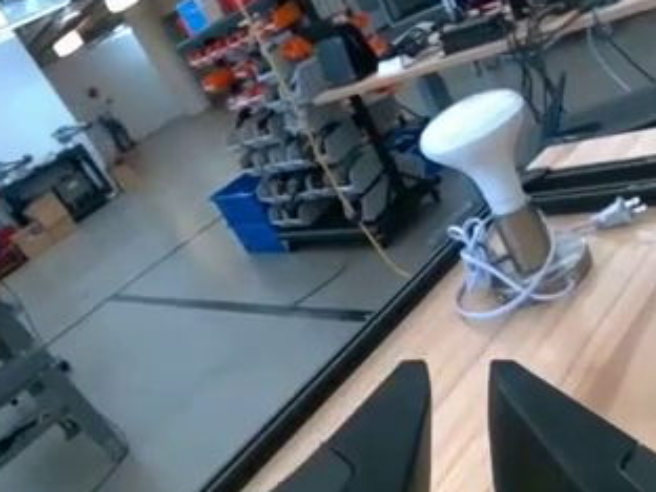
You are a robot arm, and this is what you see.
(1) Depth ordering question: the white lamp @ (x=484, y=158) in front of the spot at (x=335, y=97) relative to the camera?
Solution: Yes.
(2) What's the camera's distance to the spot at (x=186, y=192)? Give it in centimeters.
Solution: Approx. 583.7 cm.
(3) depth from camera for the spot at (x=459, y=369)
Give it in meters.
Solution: Approx. 0.560 m.
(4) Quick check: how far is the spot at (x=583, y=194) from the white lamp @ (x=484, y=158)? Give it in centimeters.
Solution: Approx. 18.6 cm.
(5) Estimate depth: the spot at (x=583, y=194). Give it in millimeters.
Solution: Approx. 684 mm.
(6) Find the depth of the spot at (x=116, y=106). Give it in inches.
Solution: Approx. 229.0 in.
